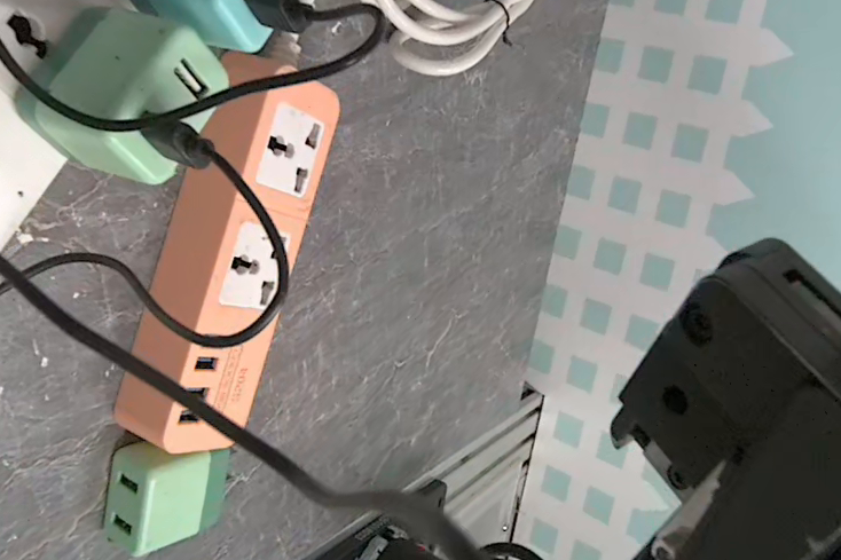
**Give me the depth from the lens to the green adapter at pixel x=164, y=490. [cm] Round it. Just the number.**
32

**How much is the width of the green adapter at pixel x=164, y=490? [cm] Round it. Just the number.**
5

